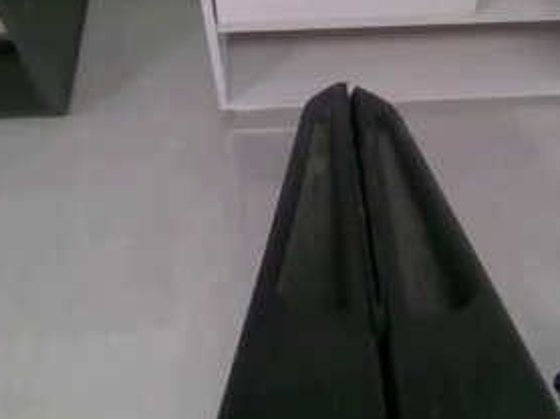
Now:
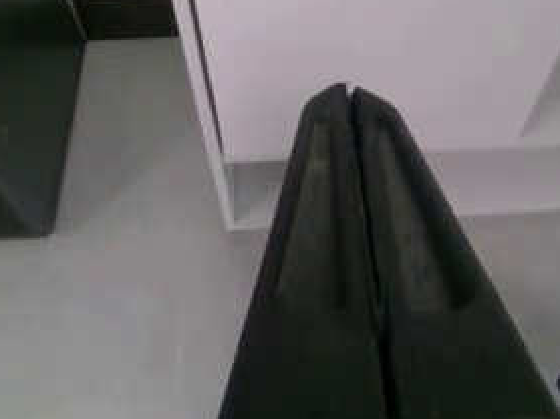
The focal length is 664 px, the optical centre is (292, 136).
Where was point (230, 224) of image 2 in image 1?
[224, 103]
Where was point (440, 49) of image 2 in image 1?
out of view
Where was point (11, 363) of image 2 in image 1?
[31, 219]
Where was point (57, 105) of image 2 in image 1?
[72, 6]
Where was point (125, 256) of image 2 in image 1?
[132, 135]
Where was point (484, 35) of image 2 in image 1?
out of view
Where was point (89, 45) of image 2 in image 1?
out of view
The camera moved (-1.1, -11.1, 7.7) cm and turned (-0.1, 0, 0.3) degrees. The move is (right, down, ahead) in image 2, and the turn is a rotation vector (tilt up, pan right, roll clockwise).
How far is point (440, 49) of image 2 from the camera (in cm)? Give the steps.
Match in image 1: out of view, so can't triangulate
Depth by eye: about 41.0 cm
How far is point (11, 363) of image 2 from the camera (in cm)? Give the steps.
Match in image 1: (31, 219)
Lens distortion: small
Corrected for the turn = (31, 219) rotated by (0.1, 0, -0.3) degrees = (31, 219)
Shift in y = 219 - 363 = -144 px
Pixels from centre = 219 - 136 = 83 px
Depth = (focal length * move down - pixels from centre * move ahead) / shift = (664 * (-11.1) - 83 * 7.7) / (-144) = (-7370.4 - 639.1) / (-144) = -8009.5 / (-144) = 55.6 cm
